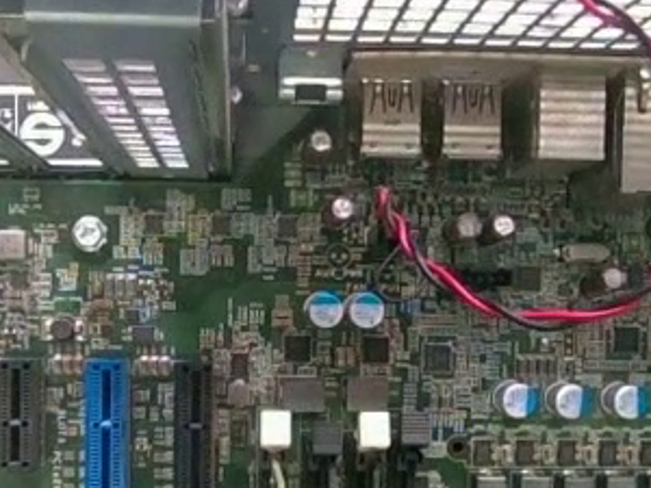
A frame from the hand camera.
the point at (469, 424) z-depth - 20.8 cm
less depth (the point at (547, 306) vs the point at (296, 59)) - the point at (296, 59)
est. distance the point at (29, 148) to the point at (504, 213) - 11.2 cm
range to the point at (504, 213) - 21.4 cm
